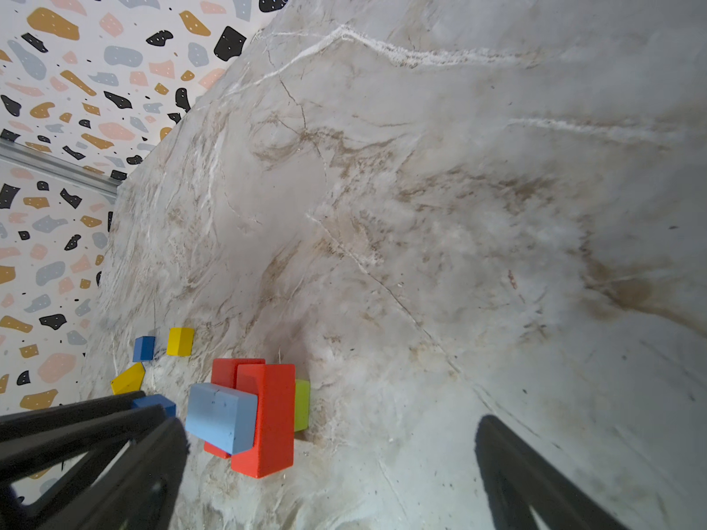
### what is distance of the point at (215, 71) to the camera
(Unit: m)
It's roughly 0.480 m from the lens.

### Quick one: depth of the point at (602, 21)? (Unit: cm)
It's roughly 15.8 cm from the lens.

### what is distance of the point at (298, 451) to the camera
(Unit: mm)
The point at (298, 451) sits about 213 mm away.

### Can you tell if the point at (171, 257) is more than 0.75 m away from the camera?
no

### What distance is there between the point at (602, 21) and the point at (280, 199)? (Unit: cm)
Somewhere around 24.1 cm.

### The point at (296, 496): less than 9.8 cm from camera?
no

